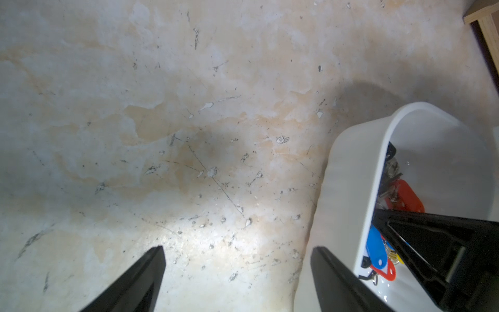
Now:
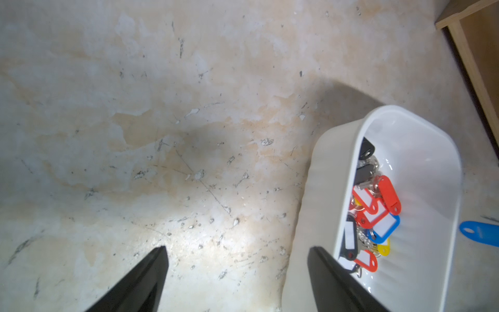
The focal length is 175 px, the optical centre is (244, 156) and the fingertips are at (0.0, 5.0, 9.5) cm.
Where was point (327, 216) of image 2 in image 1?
[345, 221]
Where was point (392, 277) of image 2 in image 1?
[411, 287]
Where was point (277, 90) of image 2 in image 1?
[294, 85]
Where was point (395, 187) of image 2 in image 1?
[416, 193]
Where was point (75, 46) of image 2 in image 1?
[88, 35]
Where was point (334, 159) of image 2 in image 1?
[356, 159]
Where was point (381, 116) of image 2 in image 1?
[409, 114]
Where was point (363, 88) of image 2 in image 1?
[384, 85]
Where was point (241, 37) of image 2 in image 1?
[258, 28]
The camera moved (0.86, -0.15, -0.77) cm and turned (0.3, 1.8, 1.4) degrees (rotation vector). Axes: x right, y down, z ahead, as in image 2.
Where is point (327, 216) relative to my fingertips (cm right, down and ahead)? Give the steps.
Same point in image 1: (345, 221)
Lens distortion: small, but non-square pixels can throw off triangulation
Depth ~ 14.8 cm
Right of the camera ~ 7.1 cm
Down from the camera ~ 4.8 cm
From the fingertips = (right, down, depth) - fingertips = (7.1, 4.8, 14.8) - (0.0, 5.0, 9.5) = (7.1, -0.2, 5.3) cm
Between the fingers? no
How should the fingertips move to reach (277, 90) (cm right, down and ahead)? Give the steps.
Same point in image 1: (294, 85)
Lens distortion: small
Without the rotation = (294, 85) rotated by (-0.3, -1.8, -1.4) degrees = (286, 86)
Disparity in x = 286 - 277 = 9 px, too small to triangulate
Depth ~ 19.0 cm
Right of the camera ~ 3.7 cm
Down from the camera ~ -6.7 cm
From the fingertips = (right, down, depth) - fingertips = (3.7, -6.7, 19.0) - (0.0, 5.0, 9.5) = (3.7, -11.7, 9.5) cm
Between the fingers? no
